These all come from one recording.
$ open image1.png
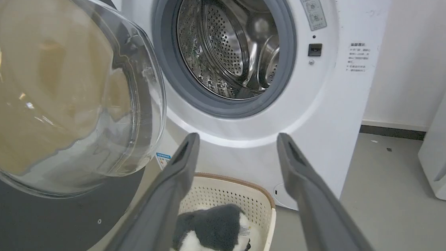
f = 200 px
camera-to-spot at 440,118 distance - 541 mm
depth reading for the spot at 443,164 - 503 mm
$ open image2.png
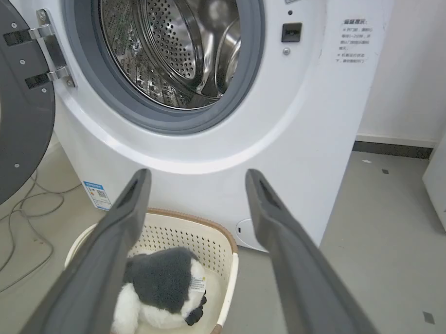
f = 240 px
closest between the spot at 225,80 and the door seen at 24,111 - the door seen at 24,111
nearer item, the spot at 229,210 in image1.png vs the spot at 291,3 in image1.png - the spot at 291,3 in image1.png
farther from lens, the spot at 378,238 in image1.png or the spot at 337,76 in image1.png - the spot at 378,238 in image1.png
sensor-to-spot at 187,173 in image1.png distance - 89 mm
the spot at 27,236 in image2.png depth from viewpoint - 648 mm
